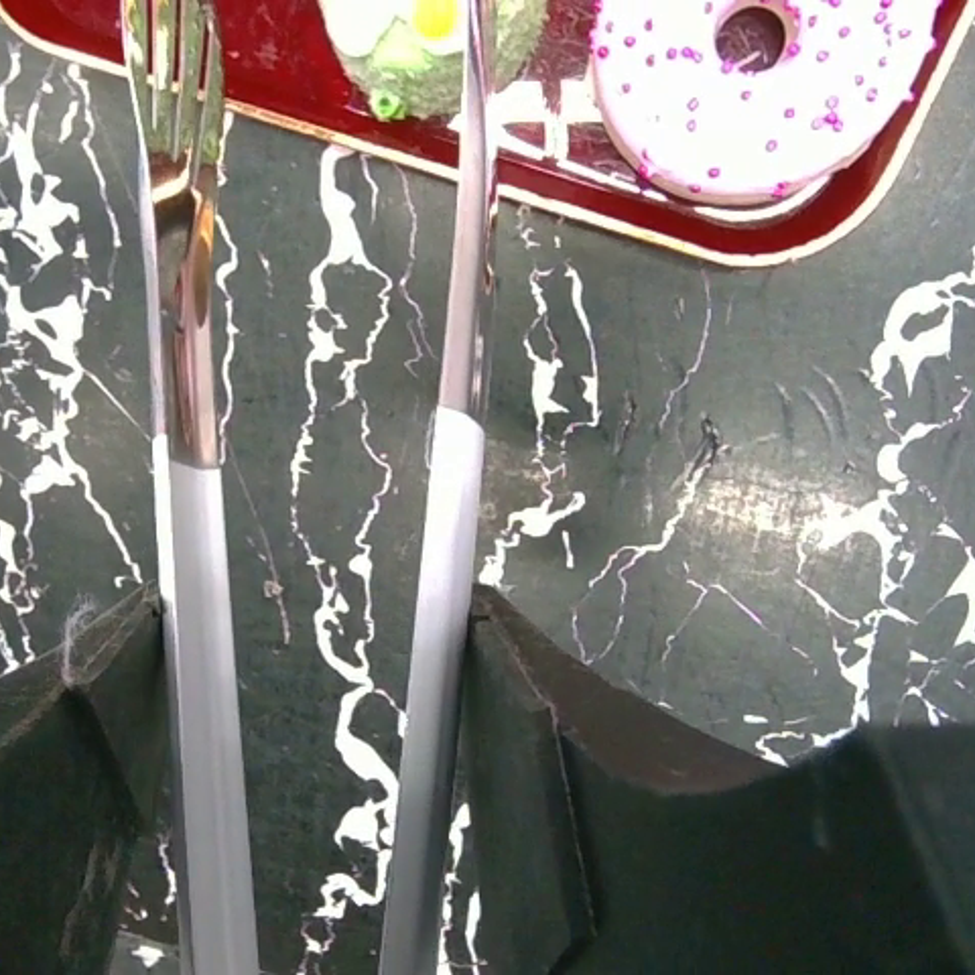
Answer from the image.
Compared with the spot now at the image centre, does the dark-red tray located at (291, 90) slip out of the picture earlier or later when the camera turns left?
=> Later
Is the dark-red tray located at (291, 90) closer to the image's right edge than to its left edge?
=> No
